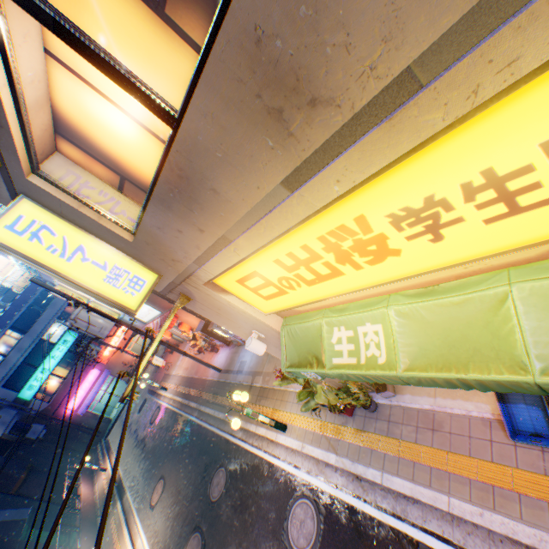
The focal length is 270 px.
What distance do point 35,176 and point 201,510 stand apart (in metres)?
12.4

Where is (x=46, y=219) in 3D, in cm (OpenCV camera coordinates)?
(-384, -93, 463)

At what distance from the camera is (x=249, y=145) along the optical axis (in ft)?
7.45

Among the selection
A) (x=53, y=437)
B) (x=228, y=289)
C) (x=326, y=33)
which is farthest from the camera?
(x=53, y=437)

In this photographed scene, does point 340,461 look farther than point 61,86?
Yes

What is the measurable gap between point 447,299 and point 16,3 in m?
4.65

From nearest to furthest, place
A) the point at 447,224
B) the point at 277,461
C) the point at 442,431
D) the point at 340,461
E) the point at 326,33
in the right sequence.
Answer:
the point at 326,33, the point at 447,224, the point at 442,431, the point at 340,461, the point at 277,461

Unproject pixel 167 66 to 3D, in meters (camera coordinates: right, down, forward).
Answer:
(-1.01, -1.97, 2.60)

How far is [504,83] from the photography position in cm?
143

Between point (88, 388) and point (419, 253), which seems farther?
point (88, 388)

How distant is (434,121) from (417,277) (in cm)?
184

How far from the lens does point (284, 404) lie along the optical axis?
32.2 ft

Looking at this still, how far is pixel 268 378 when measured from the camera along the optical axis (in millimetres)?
11492

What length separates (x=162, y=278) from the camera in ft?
18.3

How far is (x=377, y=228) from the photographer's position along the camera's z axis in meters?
2.71

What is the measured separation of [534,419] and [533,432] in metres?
0.24

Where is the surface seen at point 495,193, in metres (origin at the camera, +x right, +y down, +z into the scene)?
(1.64, -0.60, 2.04)

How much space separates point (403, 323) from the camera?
3535 millimetres

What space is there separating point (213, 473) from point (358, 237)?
492 inches

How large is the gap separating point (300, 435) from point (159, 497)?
10511 millimetres

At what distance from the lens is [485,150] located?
1.83 m

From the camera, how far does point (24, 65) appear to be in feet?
9.18

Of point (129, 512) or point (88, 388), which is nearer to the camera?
point (129, 512)
